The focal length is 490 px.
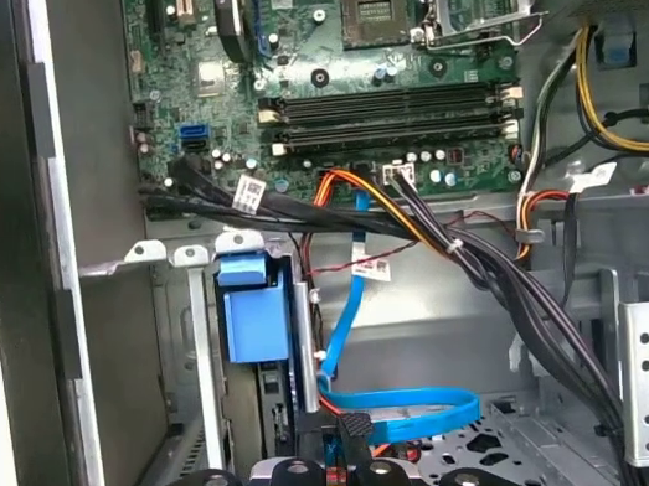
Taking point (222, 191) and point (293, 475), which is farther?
point (222, 191)

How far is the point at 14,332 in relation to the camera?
0.156 m

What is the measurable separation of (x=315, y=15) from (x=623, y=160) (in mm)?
215

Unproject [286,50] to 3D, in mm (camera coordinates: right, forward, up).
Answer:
(-25, 311, 122)

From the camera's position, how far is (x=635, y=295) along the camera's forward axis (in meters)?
0.226

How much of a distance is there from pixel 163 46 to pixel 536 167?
245mm

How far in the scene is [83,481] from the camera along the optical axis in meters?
0.165

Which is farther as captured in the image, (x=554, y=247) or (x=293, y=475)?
(x=554, y=247)

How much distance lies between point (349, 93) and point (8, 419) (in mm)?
247

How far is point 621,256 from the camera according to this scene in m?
0.233

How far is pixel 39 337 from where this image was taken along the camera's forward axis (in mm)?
157

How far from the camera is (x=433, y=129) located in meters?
0.308

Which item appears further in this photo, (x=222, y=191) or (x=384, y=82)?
(x=384, y=82)

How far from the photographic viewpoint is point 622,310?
0.183 meters

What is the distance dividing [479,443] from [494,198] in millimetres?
153

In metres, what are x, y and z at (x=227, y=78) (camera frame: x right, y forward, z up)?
(-0.061, 0.310, 0.104)

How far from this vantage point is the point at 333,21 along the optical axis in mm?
312

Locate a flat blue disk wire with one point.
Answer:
(432, 422)
